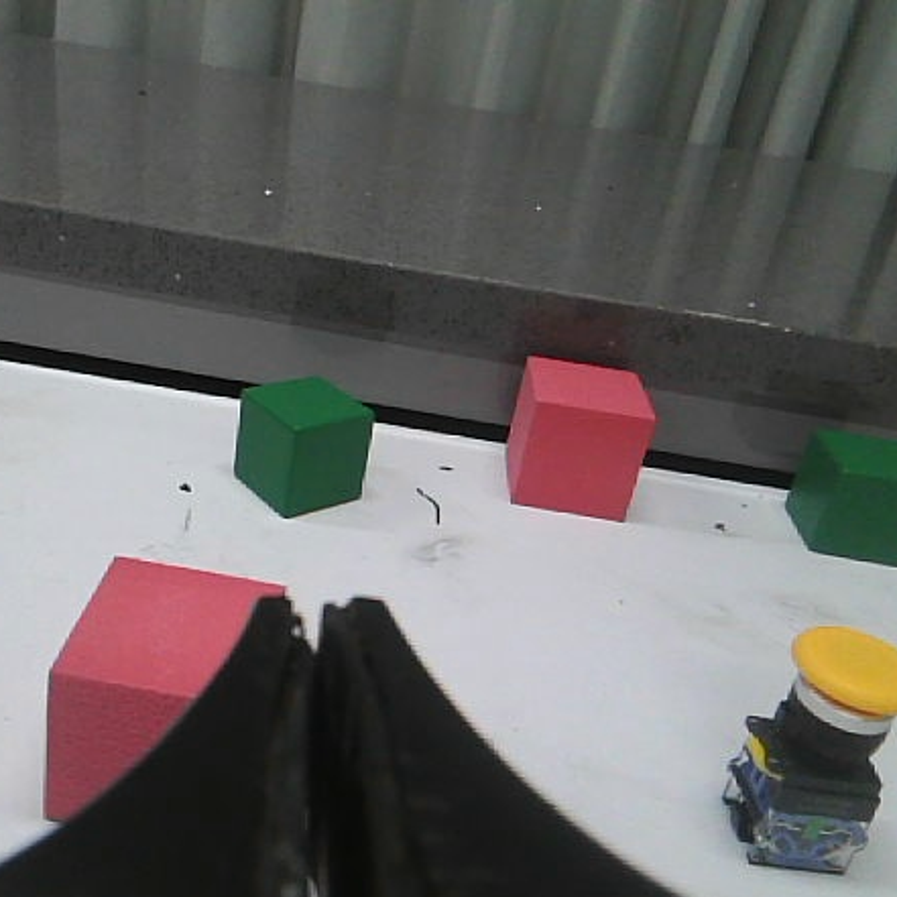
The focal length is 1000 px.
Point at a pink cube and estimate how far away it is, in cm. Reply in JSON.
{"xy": [584, 417], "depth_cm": 49.3}
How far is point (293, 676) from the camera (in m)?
0.105
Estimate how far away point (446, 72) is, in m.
1.130
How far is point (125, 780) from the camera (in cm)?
7.7
